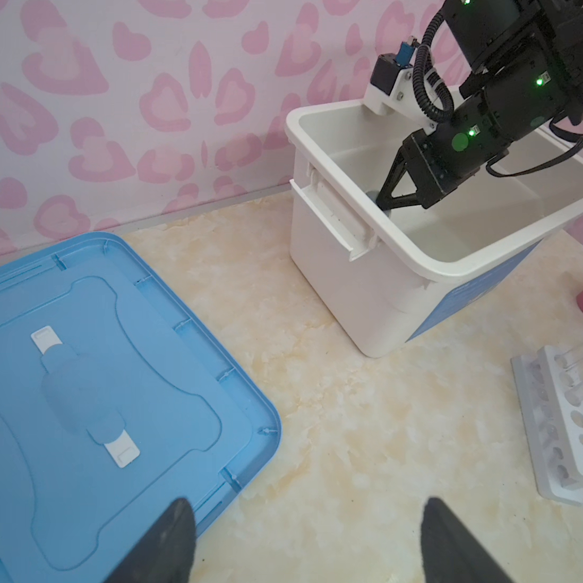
Which side of the white holed rack at x=564, y=439 is the white bin at x=394, y=273 on in the image, left or right?
left
Straight-line check: does the blue lid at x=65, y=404 lie within 6 inches of the fingertips?
no
Looking at this image, if the gripper moves 4 inches forward, will the fingertips stop short of the white holed rack at x=564, y=439?
yes
Vertical direction only, in the image: which way is the blue lid from the white bin at x=394, y=273, up or down?
down
To land on the white bin at x=394, y=273, should the white holed rack at x=564, y=439 move up or down on screen?
up
